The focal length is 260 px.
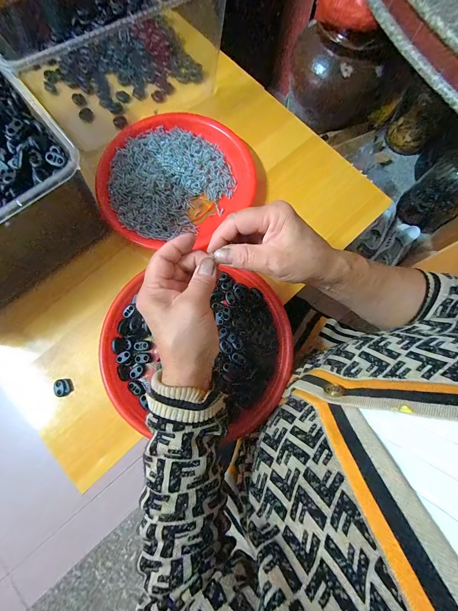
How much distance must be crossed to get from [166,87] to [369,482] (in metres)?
0.595

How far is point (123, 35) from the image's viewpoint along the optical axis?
0.448 meters

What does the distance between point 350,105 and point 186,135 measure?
75.4cm

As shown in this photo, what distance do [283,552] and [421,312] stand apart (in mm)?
269

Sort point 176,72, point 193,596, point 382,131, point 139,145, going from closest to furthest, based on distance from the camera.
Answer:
point 193,596
point 139,145
point 176,72
point 382,131

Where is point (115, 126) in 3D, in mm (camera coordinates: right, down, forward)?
(-183, -290, 428)

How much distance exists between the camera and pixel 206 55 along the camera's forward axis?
0.456m

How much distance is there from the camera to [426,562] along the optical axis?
122 millimetres

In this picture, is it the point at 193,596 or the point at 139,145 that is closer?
the point at 193,596

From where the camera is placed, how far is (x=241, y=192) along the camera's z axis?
0.399 metres

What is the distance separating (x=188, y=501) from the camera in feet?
0.709

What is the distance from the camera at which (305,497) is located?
18.0cm

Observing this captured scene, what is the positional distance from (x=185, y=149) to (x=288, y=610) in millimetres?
499

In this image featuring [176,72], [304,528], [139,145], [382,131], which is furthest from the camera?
[382,131]

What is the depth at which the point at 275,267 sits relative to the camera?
8.97 inches

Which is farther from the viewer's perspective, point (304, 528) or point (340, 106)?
point (340, 106)

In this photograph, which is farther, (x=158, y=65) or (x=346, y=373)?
(x=158, y=65)

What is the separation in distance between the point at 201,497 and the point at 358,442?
13.7 cm

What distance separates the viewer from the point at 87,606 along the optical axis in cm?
71.5

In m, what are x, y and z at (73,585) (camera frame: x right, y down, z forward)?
(-0.425, 0.764, 0.722)

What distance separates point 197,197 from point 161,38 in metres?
0.310

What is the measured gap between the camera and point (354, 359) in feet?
0.787

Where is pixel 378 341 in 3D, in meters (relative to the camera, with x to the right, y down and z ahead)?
(0.136, 0.033, 0.241)
